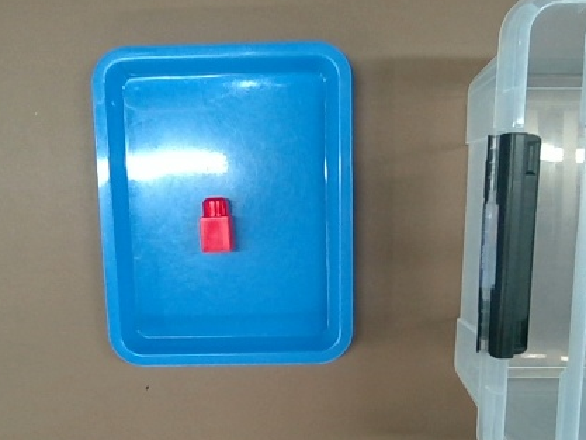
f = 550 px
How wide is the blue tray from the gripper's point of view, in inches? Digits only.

10.4

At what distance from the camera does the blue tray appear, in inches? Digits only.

22.9

